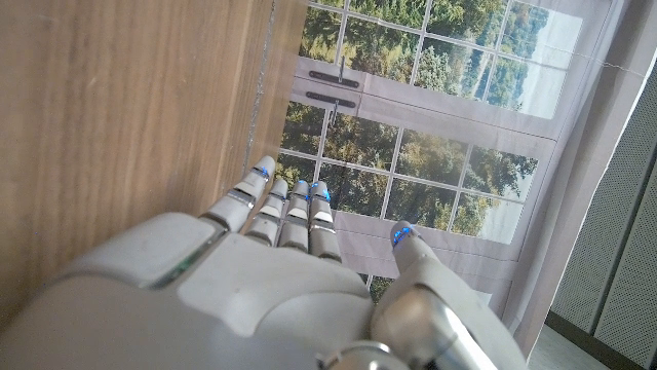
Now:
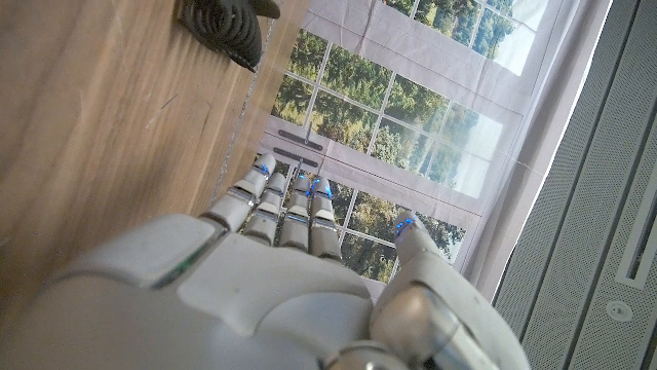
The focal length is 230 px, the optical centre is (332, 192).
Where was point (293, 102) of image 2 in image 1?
[320, 36]
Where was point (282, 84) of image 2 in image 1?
[307, 18]
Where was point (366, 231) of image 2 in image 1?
[417, 174]
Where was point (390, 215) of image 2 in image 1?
[443, 152]
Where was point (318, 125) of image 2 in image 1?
[351, 59]
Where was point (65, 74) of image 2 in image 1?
out of view
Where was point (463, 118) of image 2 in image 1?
[527, 20]
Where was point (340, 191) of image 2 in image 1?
[383, 132]
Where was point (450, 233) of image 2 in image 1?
[517, 166]
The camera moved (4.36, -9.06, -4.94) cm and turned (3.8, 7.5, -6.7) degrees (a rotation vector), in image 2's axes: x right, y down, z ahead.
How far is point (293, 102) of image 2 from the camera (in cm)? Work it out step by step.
Match in image 1: (320, 36)
Lens distortion: small, but non-square pixels can throw off triangulation
Estimated depth ≈ 62.3 cm
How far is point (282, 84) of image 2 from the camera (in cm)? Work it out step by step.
Match in image 1: (307, 18)
Lens distortion: small, but non-square pixels can throw off triangulation
Estimated depth ≈ 61.5 cm
